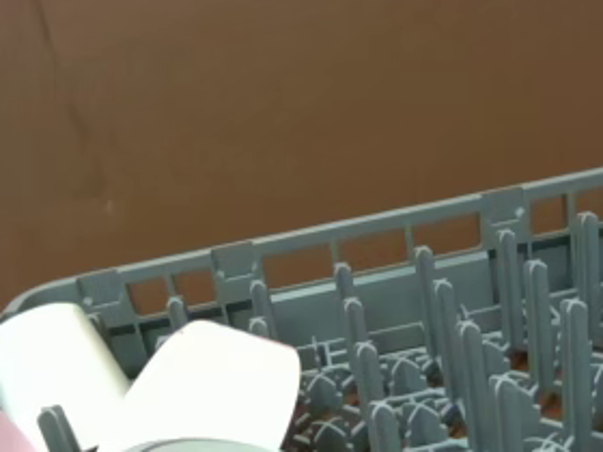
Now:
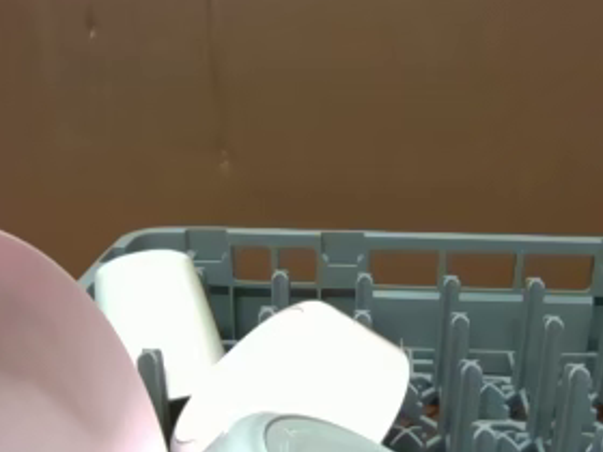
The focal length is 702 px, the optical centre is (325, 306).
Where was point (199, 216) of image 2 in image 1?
[89, 262]
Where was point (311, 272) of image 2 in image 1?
[210, 291]
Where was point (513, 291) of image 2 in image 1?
[408, 264]
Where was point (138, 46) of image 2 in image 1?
out of view
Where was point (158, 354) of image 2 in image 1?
[58, 410]
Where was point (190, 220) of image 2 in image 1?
[79, 269]
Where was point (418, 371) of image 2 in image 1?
[336, 362]
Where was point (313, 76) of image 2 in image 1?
[172, 98]
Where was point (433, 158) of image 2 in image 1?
[310, 152]
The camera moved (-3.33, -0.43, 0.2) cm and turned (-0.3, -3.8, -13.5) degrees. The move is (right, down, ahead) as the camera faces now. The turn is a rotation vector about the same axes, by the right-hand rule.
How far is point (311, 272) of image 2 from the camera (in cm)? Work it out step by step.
Match in image 1: (210, 291)
Lens distortion: small
Without the rotation = (210, 291) rotated by (0.3, 3.8, 13.5) degrees = (264, 267)
Disparity in x = 264 - 311 = -47 px
Pixels from centre = 264 - 325 = -61 px
Depth = (focal length * move right - pixels from centre * move ahead) / disparity = (702 * (-3.33) - (-61) * 0.2) / (-47) = (-2337.66 - (-12.2)) / (-47) = -2325.46 / (-47) = 49.5 cm
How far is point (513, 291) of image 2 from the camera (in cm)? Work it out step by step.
Match in image 1: (408, 264)
Lens distortion: small
Without the rotation = (408, 264) rotated by (0.3, 3.8, 13.5) degrees = (463, 286)
Disparity in x = 463 - 513 = -50 px
Pixels from centre = 463 - 325 = 138 px
Depth = (focal length * move right - pixels from centre * move ahead) / disparity = (702 * (-3.33) - 138 * 0.2) / (-50) = (-2337.66 - 27.6) / (-50) = -2365.26 / (-50) = 47.3 cm
